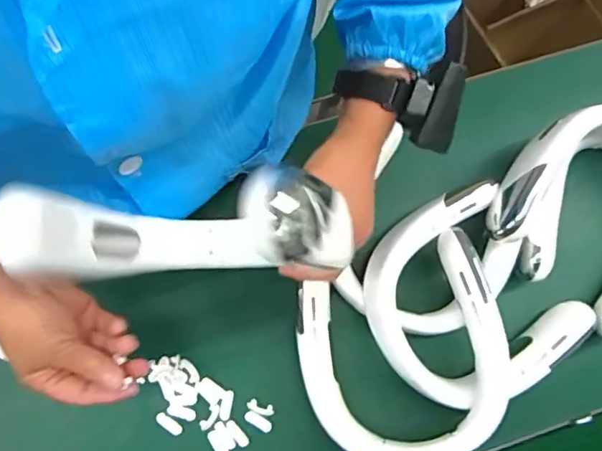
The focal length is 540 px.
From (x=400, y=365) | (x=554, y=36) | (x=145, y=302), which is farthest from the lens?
(x=554, y=36)

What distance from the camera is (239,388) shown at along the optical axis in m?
0.55

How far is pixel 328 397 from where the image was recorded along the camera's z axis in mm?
513

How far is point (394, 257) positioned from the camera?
518 mm

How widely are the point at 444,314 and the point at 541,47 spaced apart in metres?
0.90

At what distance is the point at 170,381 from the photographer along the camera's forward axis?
1.809 ft

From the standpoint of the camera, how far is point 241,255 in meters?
0.46

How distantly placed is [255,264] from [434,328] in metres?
0.20

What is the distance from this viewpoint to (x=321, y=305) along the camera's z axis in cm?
53.7

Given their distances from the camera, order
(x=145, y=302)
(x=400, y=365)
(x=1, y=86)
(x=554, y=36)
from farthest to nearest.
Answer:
(x=554, y=36) → (x=145, y=302) → (x=400, y=365) → (x=1, y=86)

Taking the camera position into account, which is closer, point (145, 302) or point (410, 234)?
point (410, 234)

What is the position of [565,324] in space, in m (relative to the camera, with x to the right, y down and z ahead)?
(0.255, 0.095, 0.541)

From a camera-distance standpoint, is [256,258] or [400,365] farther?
[400,365]

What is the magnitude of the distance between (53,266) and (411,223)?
0.32 metres

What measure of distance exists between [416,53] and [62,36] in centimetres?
27.4

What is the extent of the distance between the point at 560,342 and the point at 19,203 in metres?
0.48

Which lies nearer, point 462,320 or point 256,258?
point 256,258

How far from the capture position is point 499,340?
48.9 centimetres

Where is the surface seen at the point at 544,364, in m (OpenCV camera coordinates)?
(0.228, 0.131, 0.527)

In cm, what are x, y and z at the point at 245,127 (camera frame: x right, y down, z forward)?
(-4.6, -8.0, 43.8)

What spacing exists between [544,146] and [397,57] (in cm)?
21.0

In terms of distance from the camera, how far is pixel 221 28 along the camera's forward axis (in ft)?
0.88

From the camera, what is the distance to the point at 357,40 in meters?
0.42
